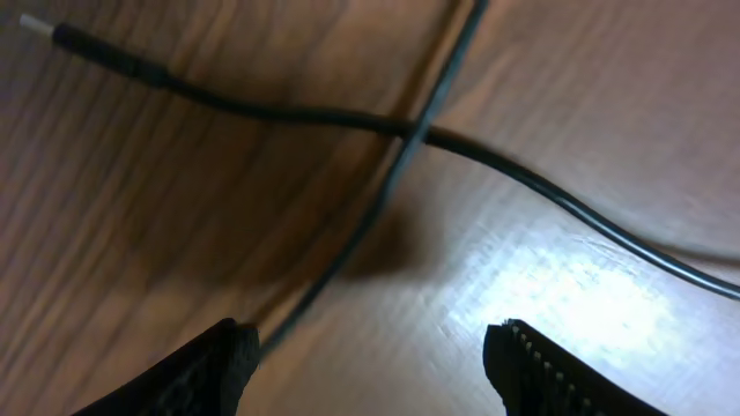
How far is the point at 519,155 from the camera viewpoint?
0.122 metres

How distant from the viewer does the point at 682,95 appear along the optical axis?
11.7 cm

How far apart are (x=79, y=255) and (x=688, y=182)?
209 millimetres

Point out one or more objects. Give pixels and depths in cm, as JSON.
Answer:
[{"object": "metal-tipped plug", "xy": [42, 28], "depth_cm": 11.6}]

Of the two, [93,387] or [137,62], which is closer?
[137,62]

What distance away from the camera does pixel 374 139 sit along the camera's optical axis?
12.1 cm

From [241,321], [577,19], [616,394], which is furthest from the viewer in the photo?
[241,321]

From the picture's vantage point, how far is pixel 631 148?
0.121m

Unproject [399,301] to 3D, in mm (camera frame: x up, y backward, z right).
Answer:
(-33, -132, 9)

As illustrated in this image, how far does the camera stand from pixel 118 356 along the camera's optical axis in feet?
0.455

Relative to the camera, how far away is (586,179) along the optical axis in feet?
0.403

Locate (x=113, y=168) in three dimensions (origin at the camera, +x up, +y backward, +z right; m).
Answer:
(0.014, -0.125, -0.087)

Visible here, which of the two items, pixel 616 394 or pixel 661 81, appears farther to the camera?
pixel 661 81

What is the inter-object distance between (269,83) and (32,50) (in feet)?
0.248

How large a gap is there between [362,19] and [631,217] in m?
0.109

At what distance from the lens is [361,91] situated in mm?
119

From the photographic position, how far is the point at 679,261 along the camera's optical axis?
0.419 ft

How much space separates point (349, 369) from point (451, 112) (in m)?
0.098
